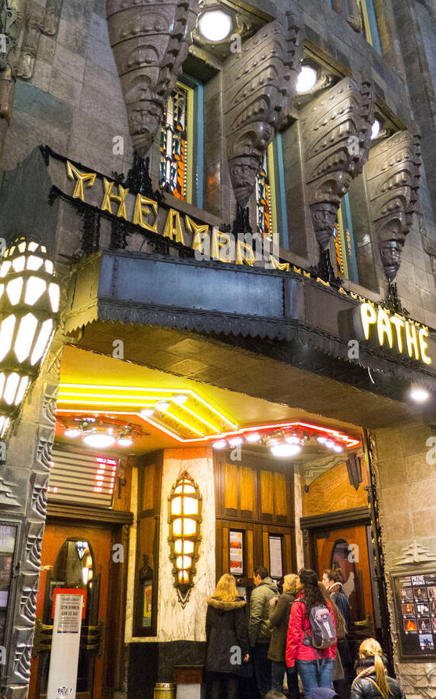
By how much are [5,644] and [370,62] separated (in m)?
13.6

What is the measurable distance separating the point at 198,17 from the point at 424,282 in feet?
25.3

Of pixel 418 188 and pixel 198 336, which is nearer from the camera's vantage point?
pixel 198 336

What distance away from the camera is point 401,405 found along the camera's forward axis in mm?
11738

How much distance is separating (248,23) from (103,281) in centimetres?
727

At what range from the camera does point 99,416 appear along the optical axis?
500 inches

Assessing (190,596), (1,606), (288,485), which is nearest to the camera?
(1,606)

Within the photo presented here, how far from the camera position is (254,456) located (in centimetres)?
1612

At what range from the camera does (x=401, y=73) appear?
56.1 feet

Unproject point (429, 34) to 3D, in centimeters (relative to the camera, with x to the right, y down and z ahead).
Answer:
(616, -915, 1866)

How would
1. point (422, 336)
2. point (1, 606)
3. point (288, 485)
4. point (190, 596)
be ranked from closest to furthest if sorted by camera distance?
point (1, 606) → point (422, 336) → point (190, 596) → point (288, 485)

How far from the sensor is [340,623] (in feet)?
38.4

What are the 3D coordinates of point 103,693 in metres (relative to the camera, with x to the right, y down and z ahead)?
(-2.18, 6.55, 13.69)

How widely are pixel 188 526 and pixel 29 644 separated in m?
6.21

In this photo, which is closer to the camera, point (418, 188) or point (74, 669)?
point (74, 669)

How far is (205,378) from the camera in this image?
1024 centimetres

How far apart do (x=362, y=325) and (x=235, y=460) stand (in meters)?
6.61

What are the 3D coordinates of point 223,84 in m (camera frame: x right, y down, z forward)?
(0.11, -5.26, 12.93)

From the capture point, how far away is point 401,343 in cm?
1085

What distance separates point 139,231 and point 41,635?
24.7 feet

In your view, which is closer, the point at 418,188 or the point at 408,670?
the point at 408,670

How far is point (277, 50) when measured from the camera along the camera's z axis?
1214 centimetres

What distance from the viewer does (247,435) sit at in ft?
46.1
